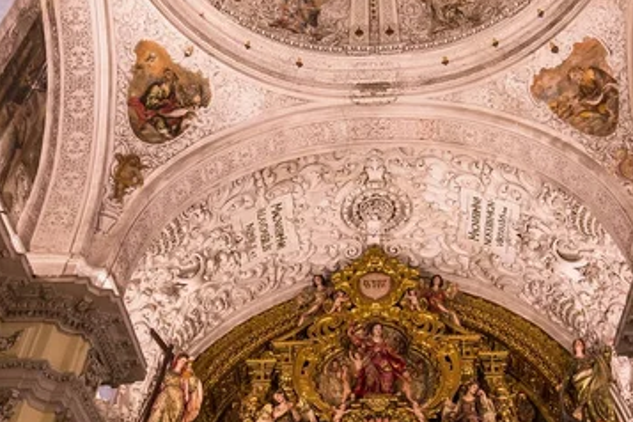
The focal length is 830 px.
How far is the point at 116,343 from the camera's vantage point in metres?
10.1

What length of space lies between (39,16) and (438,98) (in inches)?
221

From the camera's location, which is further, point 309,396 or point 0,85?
point 309,396

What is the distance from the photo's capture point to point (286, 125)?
1257 cm

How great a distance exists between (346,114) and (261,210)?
207cm

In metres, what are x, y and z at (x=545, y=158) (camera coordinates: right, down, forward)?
(3.31, -0.76, 11.84)

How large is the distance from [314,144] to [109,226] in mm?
3477

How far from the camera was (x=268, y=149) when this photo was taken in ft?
41.4

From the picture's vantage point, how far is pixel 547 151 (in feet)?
38.6

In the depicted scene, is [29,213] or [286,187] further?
[286,187]

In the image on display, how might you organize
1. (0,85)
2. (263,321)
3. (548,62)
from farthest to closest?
(263,321) → (548,62) → (0,85)

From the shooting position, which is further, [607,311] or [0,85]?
[607,311]

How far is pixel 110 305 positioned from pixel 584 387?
22.3 ft

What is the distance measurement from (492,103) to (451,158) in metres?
1.10

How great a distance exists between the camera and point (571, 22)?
38.4 feet

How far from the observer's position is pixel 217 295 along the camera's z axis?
45.7ft

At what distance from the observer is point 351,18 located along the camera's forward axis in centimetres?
1347

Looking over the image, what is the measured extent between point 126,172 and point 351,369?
472 cm

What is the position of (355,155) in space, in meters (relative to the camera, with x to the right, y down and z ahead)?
(0.62, -0.88, 13.12)

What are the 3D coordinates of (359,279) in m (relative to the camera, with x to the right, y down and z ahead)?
(0.73, 1.17, 14.24)

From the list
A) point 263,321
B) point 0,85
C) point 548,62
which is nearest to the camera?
point 0,85

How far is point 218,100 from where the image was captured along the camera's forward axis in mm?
12451

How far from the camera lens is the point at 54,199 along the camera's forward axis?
1092cm
